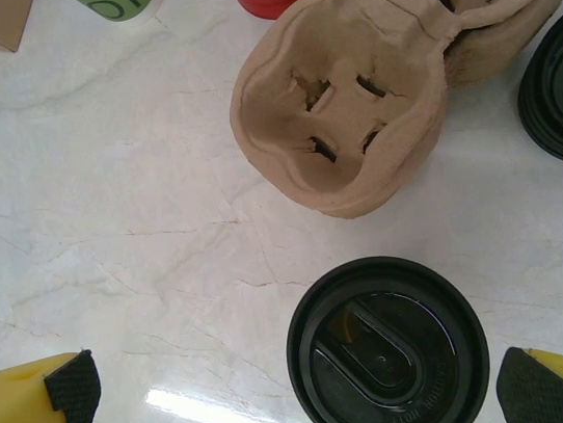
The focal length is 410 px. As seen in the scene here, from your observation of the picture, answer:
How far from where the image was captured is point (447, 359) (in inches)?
6.45

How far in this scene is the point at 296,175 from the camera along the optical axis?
0.712 ft

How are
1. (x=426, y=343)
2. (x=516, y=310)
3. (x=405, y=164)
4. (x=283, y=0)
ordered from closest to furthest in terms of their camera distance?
1. (x=426, y=343)
2. (x=405, y=164)
3. (x=516, y=310)
4. (x=283, y=0)

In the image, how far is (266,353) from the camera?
307 millimetres

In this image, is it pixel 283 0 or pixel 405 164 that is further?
pixel 283 0

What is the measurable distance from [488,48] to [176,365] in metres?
0.307

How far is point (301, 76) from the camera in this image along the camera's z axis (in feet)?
0.798

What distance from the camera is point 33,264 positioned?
0.379 m

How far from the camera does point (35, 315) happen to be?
37.2 cm

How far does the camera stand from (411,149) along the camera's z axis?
193 millimetres

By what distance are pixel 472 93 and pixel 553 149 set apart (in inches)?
2.72

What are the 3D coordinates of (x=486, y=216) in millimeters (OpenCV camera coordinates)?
(140, 4, 275)

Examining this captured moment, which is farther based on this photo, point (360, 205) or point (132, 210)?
point (132, 210)

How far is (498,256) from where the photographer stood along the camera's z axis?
27.0 cm

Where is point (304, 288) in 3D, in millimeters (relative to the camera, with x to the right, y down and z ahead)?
(18, 58, 305)

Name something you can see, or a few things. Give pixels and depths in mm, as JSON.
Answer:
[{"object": "takeout coffee", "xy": [387, 354], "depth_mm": 172}, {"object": "brown pulp cup carrier", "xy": [348, 103], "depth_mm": 250}]

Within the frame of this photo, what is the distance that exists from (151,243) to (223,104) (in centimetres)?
13.2

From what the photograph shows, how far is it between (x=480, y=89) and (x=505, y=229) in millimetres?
100
